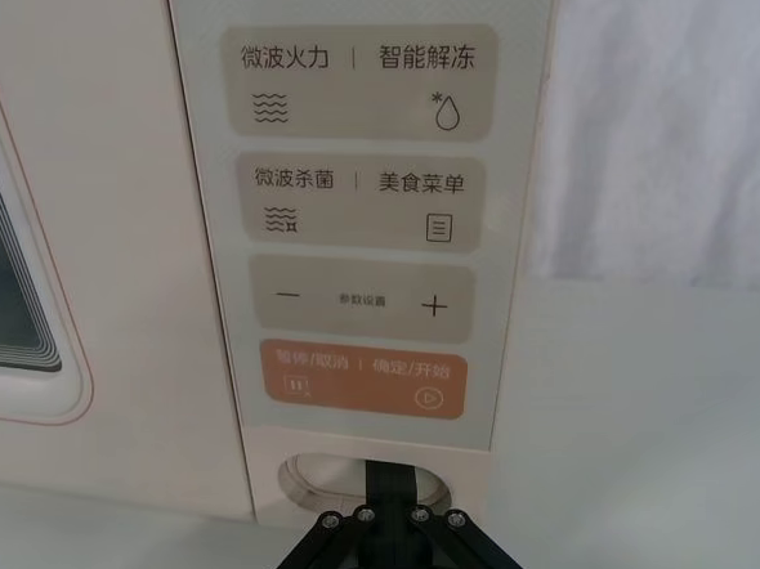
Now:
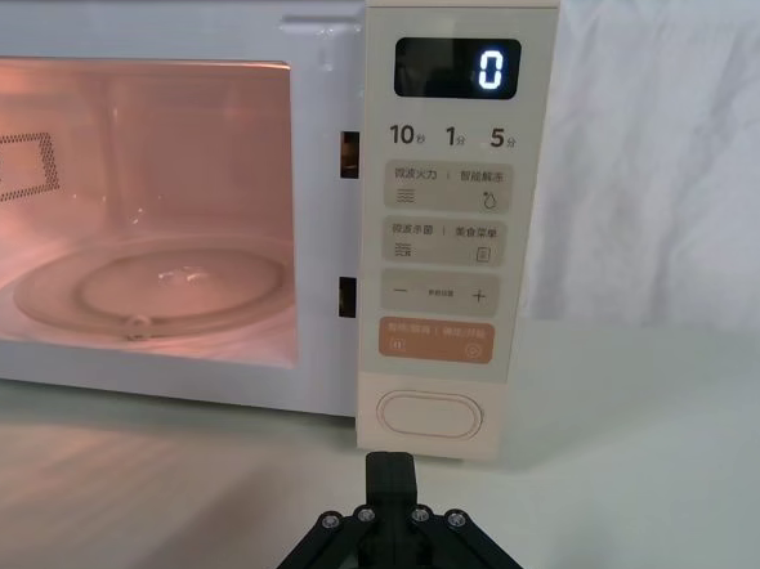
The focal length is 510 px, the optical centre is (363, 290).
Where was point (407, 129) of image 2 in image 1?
out of view
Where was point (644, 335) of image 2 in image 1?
[702, 302]
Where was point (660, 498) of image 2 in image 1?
out of view
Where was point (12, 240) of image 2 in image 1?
out of view
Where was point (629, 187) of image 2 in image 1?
[690, 95]
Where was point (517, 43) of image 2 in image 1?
out of view
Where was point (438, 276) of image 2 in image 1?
[354, 269]
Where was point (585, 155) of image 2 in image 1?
[630, 50]
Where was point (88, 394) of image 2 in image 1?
out of view
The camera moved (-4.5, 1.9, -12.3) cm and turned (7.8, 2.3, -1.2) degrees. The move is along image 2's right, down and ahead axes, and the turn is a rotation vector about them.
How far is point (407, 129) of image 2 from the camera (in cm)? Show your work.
In image 1: out of view, so can't triangulate
Estimated depth ~ 22.9 cm
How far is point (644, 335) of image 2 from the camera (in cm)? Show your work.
In image 1: (702, 302)
Lens distortion: small
Corrected for the turn = (702, 302) rotated by (-7.8, -2.3, 1.2) degrees = (676, 378)
Shift in y = 378 - 335 = 43 px
Pixels from centre = 378 - 290 = 88 px
Depth = (focal length * move down - pixels from centre * move ahead) / shift = (510 * 1.9 - 88 * (-12.3)) / 43 = (969 - (-1082.4)) / 43 = 2051.4 / 43 = 47.7 cm
